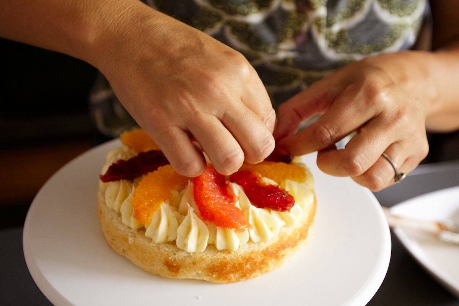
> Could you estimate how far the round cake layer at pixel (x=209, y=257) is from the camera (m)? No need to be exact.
0.32 m
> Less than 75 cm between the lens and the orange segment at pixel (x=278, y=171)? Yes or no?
yes
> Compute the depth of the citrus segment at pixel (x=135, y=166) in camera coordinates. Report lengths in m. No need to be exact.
0.36 m
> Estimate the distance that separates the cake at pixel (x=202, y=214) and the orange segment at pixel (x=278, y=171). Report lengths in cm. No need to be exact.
7 cm
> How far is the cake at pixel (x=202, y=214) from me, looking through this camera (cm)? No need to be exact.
33 cm
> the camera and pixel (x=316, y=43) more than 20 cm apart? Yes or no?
yes
